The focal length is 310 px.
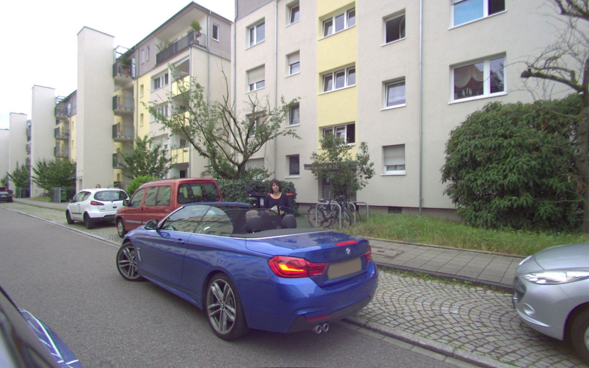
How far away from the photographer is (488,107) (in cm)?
1064

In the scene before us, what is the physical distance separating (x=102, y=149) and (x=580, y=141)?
1331 inches

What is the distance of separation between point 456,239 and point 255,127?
10.9 meters

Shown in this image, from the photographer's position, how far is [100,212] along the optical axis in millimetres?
11606

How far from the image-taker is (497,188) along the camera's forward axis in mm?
7651

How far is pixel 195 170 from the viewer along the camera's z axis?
2358cm

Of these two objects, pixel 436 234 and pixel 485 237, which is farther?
pixel 436 234

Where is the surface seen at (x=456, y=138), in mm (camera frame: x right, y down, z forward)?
(5031, -1314, 9234)

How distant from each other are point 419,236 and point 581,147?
3825 mm

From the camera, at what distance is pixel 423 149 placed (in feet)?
39.6

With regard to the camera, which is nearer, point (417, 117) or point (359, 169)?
point (359, 169)

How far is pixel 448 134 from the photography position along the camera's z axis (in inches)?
452

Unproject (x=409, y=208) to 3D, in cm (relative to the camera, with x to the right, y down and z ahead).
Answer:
(493, 101, 1261)

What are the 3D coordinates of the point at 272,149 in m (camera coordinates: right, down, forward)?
(-1.00, -1.90, 17.64)

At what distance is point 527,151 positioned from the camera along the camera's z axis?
23.9 feet

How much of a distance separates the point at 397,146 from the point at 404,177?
1361 millimetres

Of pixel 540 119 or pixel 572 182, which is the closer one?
pixel 572 182

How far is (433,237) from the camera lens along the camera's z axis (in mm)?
7348

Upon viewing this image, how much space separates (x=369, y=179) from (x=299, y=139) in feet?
14.8

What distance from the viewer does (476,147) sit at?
8.06 metres

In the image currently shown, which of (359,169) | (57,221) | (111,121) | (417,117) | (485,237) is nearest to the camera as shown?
(485,237)

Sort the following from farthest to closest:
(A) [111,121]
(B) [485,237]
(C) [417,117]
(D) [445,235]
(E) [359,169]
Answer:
1. (A) [111,121]
2. (C) [417,117]
3. (E) [359,169]
4. (D) [445,235]
5. (B) [485,237]

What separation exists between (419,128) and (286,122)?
734 cm
